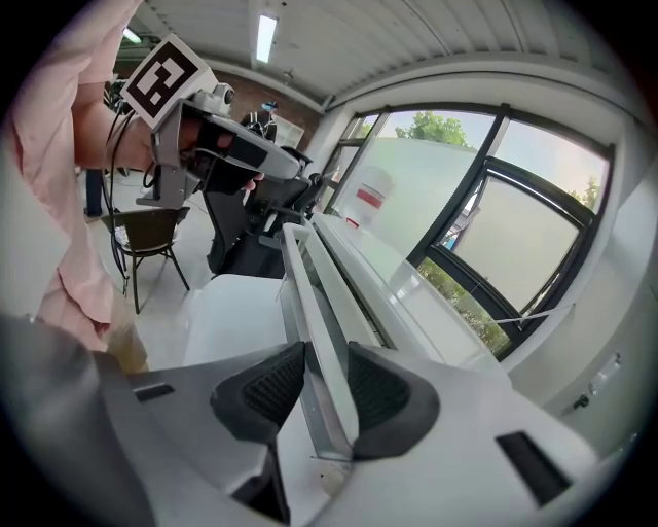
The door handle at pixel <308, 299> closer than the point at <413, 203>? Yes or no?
yes
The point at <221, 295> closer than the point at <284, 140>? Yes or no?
yes
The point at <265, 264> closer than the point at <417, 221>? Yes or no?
yes
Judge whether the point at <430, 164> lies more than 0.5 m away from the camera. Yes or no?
yes
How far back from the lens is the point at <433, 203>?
1.114 m
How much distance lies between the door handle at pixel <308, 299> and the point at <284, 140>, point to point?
3.951 m
